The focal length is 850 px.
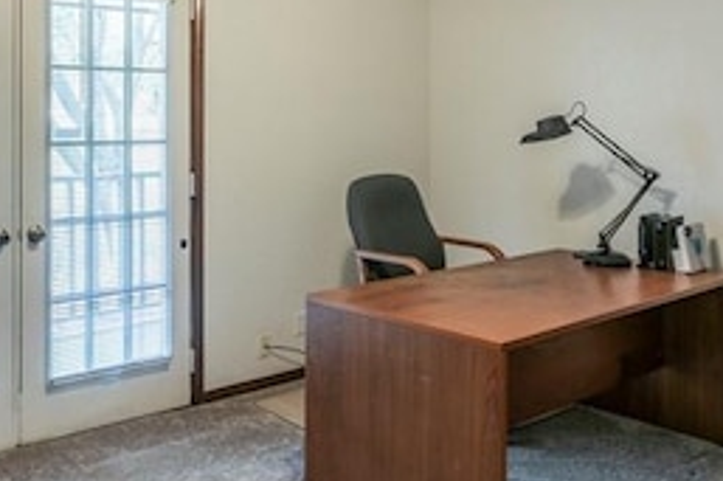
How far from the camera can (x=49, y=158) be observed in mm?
3291

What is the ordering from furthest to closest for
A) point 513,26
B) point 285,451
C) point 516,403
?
1. point 513,26
2. point 285,451
3. point 516,403

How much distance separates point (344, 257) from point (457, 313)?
5.63ft

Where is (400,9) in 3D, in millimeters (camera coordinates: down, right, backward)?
(-1273, 209, -4620)

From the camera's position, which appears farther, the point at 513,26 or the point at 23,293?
the point at 513,26

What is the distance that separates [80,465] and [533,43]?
2849mm

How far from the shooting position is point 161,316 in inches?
149

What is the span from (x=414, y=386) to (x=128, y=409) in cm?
154

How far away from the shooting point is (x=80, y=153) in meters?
3.39

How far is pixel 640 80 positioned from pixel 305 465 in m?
2.24

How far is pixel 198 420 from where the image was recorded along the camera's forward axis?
3.78m

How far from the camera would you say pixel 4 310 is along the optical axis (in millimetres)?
3247

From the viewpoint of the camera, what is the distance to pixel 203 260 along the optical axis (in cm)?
389

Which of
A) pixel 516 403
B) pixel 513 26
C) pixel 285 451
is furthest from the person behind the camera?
pixel 513 26

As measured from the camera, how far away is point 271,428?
374 cm

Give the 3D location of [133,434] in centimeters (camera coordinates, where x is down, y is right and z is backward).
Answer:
(78, -95, -358)

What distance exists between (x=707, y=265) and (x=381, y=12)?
199 centimetres

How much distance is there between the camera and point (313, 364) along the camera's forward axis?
10.1ft

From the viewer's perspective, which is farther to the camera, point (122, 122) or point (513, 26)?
point (513, 26)

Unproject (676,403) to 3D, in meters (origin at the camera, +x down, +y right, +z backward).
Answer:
(0.64, 1.28, -3.90)

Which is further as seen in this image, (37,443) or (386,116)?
(386,116)

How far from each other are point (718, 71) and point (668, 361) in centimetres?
123

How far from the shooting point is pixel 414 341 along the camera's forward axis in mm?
2740
